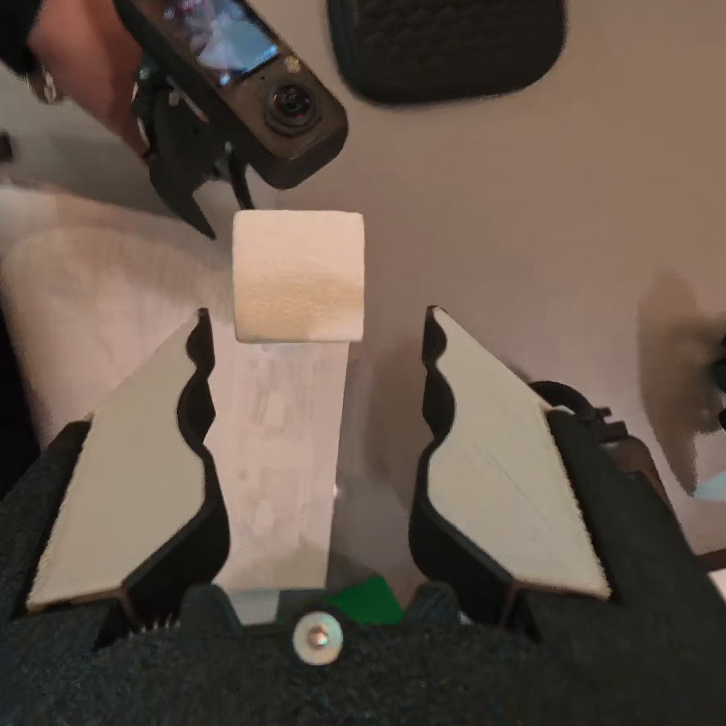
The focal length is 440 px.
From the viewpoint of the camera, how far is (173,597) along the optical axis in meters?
0.065

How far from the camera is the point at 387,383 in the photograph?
37.4cm

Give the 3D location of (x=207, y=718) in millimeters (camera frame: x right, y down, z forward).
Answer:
(-16, 36, 44)

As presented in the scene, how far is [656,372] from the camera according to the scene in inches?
16.26

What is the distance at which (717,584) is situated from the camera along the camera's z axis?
0.433 metres

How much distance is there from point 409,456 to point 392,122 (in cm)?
27.6

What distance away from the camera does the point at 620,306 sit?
40.3 centimetres

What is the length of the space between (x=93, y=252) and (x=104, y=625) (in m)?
0.319

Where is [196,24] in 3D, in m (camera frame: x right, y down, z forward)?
(-0.067, -0.136, 0.168)

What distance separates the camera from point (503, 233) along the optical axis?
0.381 meters

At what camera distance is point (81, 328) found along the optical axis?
310 millimetres

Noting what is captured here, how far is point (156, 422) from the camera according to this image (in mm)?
85

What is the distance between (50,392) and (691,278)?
1.761 feet

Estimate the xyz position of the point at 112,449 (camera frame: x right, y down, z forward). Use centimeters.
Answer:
(-4.7, 1.6, 7.8)

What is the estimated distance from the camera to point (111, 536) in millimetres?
64

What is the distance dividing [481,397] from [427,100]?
13.25 inches
